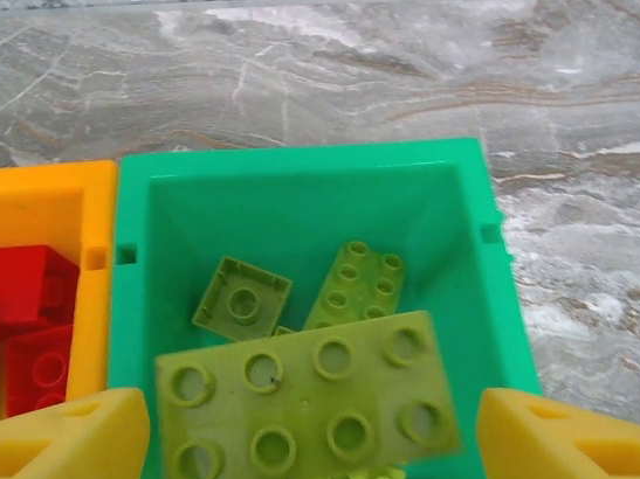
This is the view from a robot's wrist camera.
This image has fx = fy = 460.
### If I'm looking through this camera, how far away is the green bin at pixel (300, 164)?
about 5.9 in

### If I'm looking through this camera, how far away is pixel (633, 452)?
about 2.7 in

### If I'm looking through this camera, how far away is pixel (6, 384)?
about 7.1 in

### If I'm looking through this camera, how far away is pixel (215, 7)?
about 10.8 in

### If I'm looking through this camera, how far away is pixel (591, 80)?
about 10.4 in

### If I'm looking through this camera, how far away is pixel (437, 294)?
about 7.0 in

